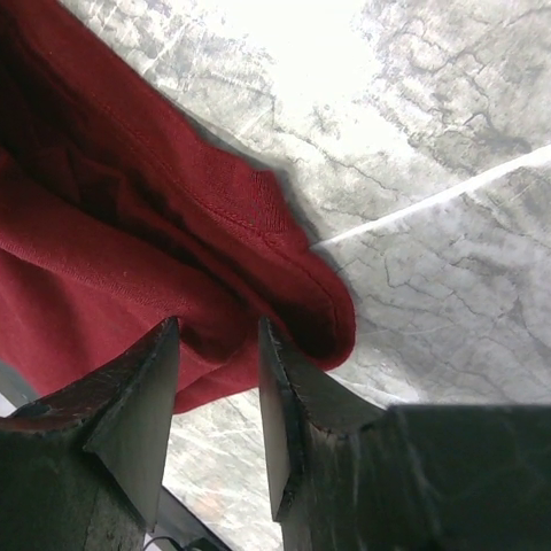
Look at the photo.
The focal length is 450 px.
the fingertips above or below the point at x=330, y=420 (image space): above
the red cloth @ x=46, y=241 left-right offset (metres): left 0.05
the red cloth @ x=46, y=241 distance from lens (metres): 0.14
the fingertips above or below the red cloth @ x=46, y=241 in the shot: below
